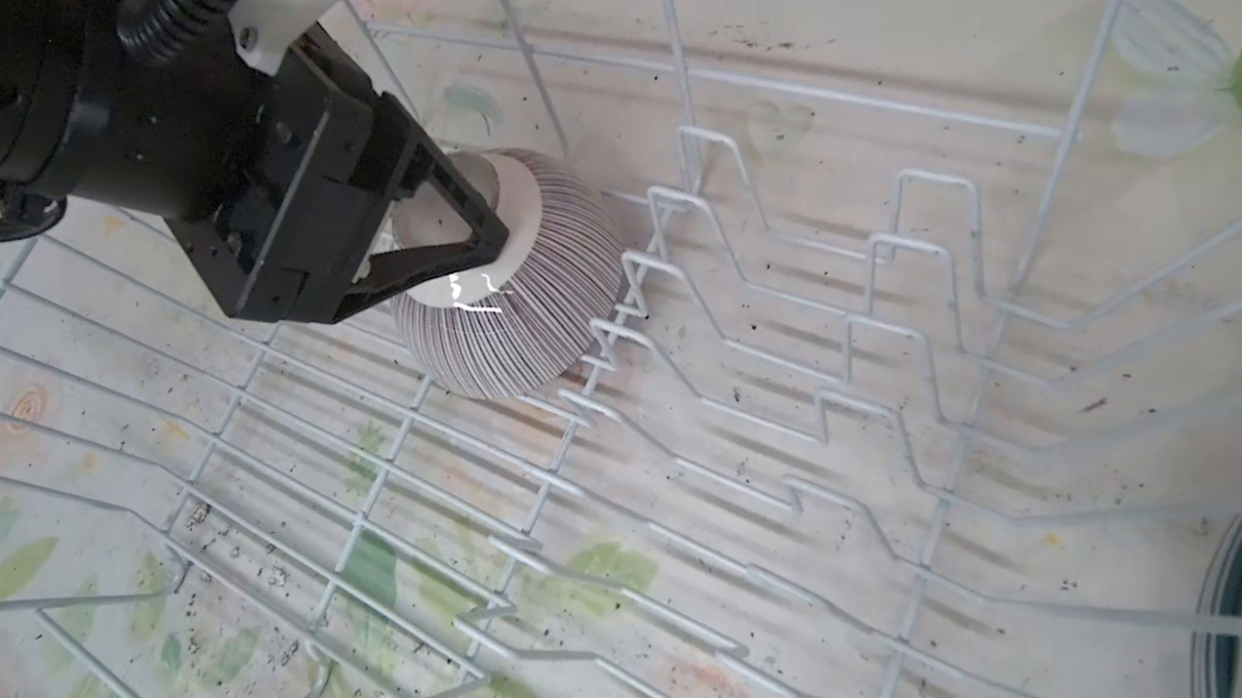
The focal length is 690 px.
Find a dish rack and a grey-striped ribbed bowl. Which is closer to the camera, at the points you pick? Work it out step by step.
Dish rack: at (933, 405), depth ≈ 25.2 cm
Grey-striped ribbed bowl: at (496, 350), depth ≈ 28.1 cm
Comparison: 25.2 < 28.1
Answer: dish rack
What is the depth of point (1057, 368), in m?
0.266
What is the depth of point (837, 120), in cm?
33.2
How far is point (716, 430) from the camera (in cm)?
30.0
